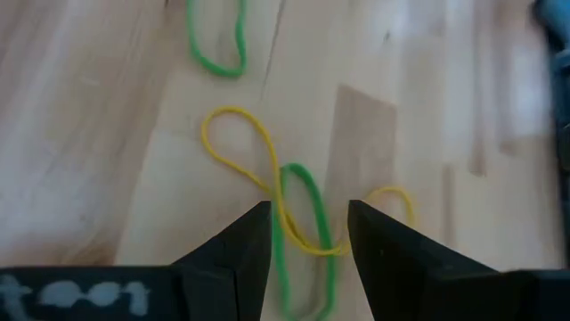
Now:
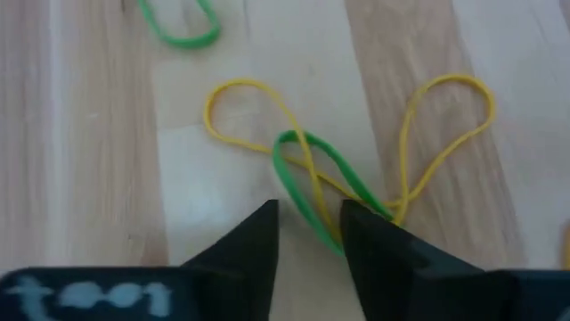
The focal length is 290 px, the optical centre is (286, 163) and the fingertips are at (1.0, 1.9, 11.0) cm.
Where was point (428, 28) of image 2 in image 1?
[377, 145]
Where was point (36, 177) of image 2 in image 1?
out of view
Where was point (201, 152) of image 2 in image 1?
[189, 160]
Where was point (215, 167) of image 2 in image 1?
[198, 177]
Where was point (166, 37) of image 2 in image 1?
[198, 52]
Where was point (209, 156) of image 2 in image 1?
[195, 166]
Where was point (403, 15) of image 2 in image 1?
[366, 127]
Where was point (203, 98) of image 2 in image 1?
[208, 112]
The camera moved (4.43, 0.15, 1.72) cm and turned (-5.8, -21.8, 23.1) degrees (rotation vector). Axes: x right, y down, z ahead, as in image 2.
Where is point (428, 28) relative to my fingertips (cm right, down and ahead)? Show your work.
Match in image 1: (377, 145)
Lens distortion: small
Corrected for the turn = (377, 145) rotated by (5.8, 21.8, -23.1) degrees = (496, 40)
Disparity in x = 496 - 428 = 68 px
Pixels from centre = 496 - 286 = 210 px
Depth = (focal length * move right - pixels from centre * move ahead) / disparity = (290 * 4.43 - 210 * 1.72) / 68 = (1284.7 - 361.2) / 68 = 923.5 / 68 = 13.6 cm
Right of the camera = (x - centre x) * depth / focal length = (428 - 286) * 13.6 / 290 = 6.7 cm
Down from the camera = (y - centre y) * depth / focal length = (28 - 163) * 13.6 / 290 = -6.3 cm
From the fingertips = (right, down, depth) - fingertips = (6.7, -6.3, 13.6) - (1.0, 1.9, 11.0) = (5.7, -8.2, 2.6) cm
Between the fingers? no
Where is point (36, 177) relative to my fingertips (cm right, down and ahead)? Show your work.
Match in image 1: out of view, so can't triangulate
Depth by eye ~ 11.8 cm
Right of the camera ~ -10.4 cm
Down from the camera ~ 0.6 cm
From the fingertips = (right, down, depth) - fingertips = (-10.4, 0.6, 11.8) - (1.0, 1.9, 11.0) = (-11.4, -1.3, 0.8) cm
Between the fingers? no
